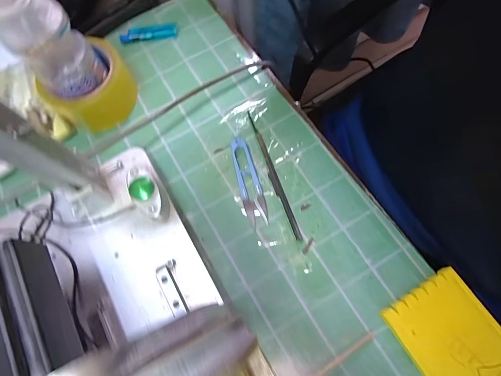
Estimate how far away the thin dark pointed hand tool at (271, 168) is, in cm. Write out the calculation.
Edge pixels: (247, 111), (299, 241)
True size across the line of sight ≈ 15.5 cm
Size in the image = √((299 - 247)² + (241 - 111)²) = 140 px
Focal length ≈ 300 px
Depth = focal length × true size / size in the image = 300 × 15.5 / 140 = 33.2 cm
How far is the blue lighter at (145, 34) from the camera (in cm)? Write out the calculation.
Edge pixels: (118, 37), (178, 29)
True size across the line of sight ≈ 8.2 cm
Size in the image = √((178 - 118)² + (37 - 29)²) = 61 px
Depth = focal length × true size / size in the image = 300 × 8.2 / 61 = 40.3 cm
